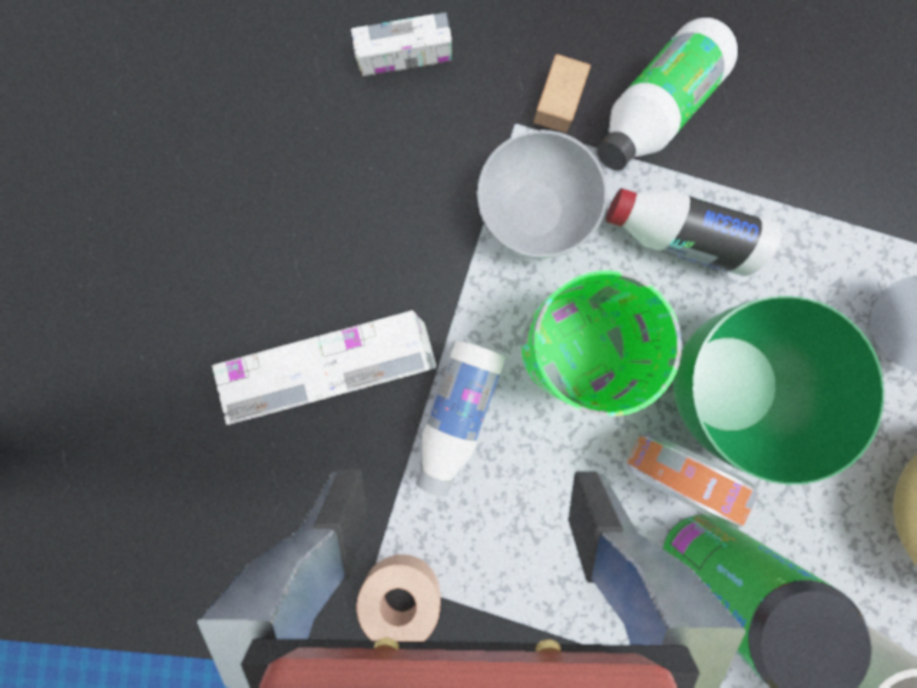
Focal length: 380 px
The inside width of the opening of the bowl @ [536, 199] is 10 centimeters.
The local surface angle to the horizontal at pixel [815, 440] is 71 degrees.
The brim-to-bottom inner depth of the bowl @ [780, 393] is 6 centimeters.
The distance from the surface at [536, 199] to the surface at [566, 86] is 10 centimeters.
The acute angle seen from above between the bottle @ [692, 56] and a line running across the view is 49 degrees.
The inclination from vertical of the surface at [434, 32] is 90 degrees.
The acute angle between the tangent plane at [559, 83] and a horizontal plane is 0 degrees.
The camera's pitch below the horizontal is 87 degrees.
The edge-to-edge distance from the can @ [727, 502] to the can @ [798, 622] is 1 centimeter.
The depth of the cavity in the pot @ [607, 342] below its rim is 8 centimeters.
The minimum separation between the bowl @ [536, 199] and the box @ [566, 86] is 3 centimeters.
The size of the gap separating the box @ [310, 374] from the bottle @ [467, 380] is 1 centimeter.
